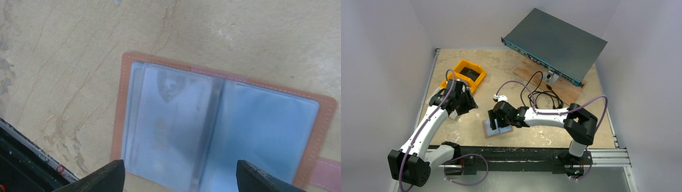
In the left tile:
Ignoring sideways offset, the holder at (x=269, y=129) is ahead of the fingertips along the gripper's axis by 29 millimeters.
Measured against the claw, the holder at (x=269, y=129) lies right.
